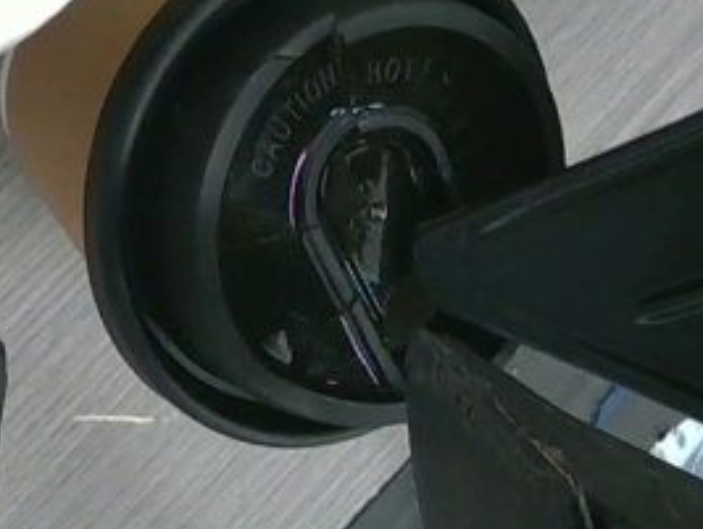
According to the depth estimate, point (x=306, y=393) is 166 mm from the camera.
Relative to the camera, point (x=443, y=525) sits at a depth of 131 mm.
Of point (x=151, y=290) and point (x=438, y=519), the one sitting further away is point (x=151, y=290).
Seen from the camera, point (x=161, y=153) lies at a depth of 152 mm.
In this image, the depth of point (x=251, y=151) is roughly 148 mm.
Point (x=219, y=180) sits 147 mm from the camera.
